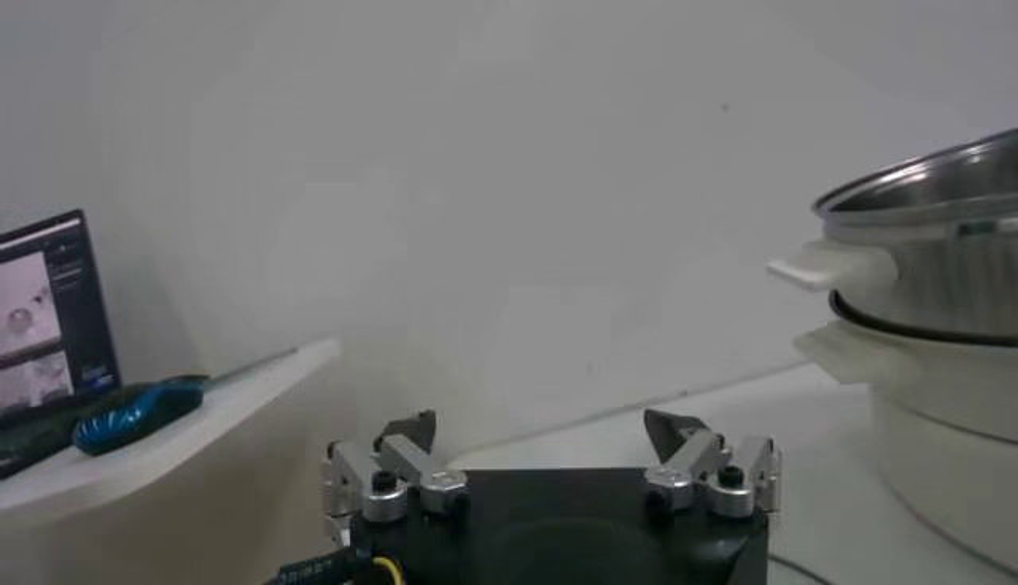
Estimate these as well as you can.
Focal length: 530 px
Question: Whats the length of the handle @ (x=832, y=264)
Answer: 7.5 centimetres

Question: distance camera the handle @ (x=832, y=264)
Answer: 30.4 centimetres

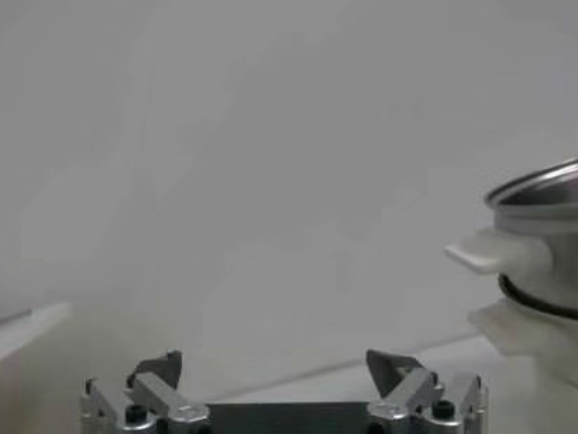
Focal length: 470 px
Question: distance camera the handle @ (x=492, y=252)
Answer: 30.9 centimetres

